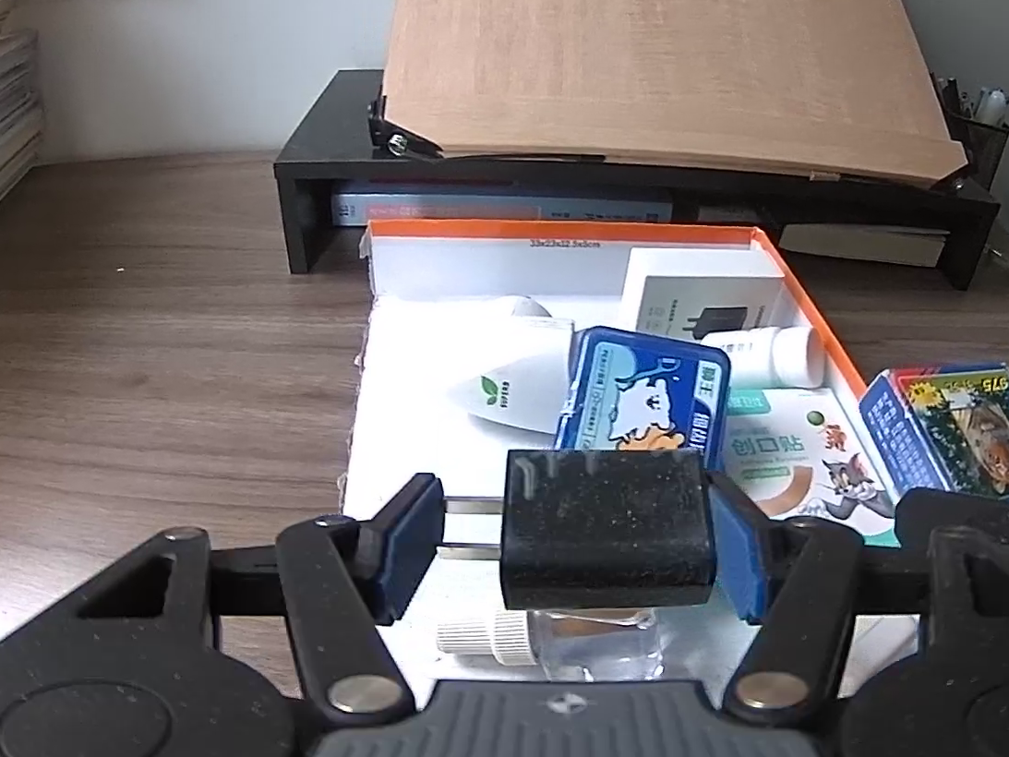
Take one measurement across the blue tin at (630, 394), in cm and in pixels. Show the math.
Physical size ≈ 5.9 cm
Edges: (568, 386), (726, 407)
Size in pixels = √((726 - 568)² + (407 - 386)²) = 159 px
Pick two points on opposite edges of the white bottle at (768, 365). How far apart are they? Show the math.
Physical size ≈ 2.9 cm
Edges: (760, 328), (774, 387)
Size in pixels = √((774 - 760)² + (387 - 328)²) = 61 px
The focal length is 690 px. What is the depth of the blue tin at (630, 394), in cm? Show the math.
Depth = focal length × physical size / size in pixels = 690 × 5.9 / 159 = 25.6 cm
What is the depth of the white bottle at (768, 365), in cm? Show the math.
Depth = focal length × physical size / size in pixels = 690 × 2.9 / 61 = 32.8 cm
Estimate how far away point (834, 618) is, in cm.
7.4
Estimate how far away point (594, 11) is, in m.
0.421
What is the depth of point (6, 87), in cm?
44.0
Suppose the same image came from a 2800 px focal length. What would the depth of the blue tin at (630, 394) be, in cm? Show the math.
Depth = focal length × physical size / size in pixels = 2800 × 5.9 / 159 = 103.9 cm
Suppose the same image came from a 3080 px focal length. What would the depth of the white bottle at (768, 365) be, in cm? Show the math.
Depth = focal length × physical size / size in pixels = 3080 × 2.9 / 61 = 146.4 cm
